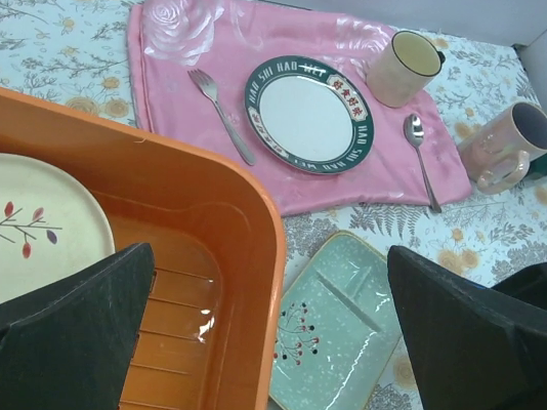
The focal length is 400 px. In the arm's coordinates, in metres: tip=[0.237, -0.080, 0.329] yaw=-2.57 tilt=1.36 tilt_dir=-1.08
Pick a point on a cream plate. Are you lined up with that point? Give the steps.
Cream plate: at (29, 227)
Going straight down, the gripper lands at: (168, 350)
Error right in the image ≈ -0.131 m
Error up in the image ≈ 0.079 m
Image right, in the arm's axes = (cos(yaw), sin(yaw)) = (cos(-2.57), sin(-2.57)) = (-0.841, -0.541)
Image up, in the arm's axes = (-sin(yaw), cos(yaw)) = (0.541, -0.841)
Move = error right * image right + error up * image up = -0.131 * (-0.841, -0.541) + 0.079 * (0.541, -0.841) = (0.153, 0.004) m
New position = tip + move = (0.237, -0.080) + (0.153, 0.004) = (0.390, -0.076) m
Length of the move = sqrt(0.153^2 + 0.004^2) = 0.153 m
Lined up (within 0.02 m)? 0.153 >= 0.02, so no
